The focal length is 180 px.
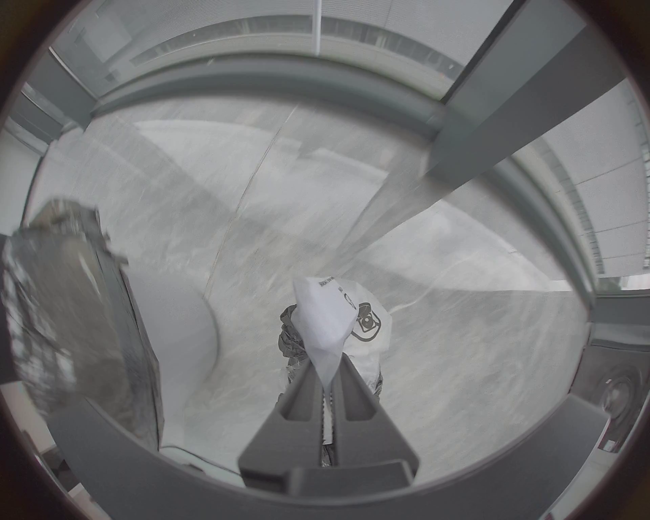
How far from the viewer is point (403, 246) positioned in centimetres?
25.1

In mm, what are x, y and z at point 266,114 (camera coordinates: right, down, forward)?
(-102, -258, 242)

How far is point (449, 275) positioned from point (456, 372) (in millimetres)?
194

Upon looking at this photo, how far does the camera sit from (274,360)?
0.791 ft

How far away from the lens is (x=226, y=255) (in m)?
0.24

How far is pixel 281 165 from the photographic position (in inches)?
9.59

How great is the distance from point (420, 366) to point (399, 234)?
8.92 inches

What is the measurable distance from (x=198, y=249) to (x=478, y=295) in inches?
19.25

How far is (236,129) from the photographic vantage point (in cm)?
24.0

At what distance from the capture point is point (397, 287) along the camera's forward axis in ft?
0.82

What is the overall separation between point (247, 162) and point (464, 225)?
0.38 metres

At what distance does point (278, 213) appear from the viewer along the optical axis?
9.57 inches

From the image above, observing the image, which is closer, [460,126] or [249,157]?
[460,126]

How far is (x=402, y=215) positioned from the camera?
0.25 meters

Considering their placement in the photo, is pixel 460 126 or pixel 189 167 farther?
pixel 189 167

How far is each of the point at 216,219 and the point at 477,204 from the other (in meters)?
0.46

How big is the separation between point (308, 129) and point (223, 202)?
0.18 m

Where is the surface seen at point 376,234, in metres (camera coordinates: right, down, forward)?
(0.076, -0.040, 0.249)

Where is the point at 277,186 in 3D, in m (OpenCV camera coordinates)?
(-0.069, -0.111, 0.243)

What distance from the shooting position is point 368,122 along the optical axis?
25.1cm
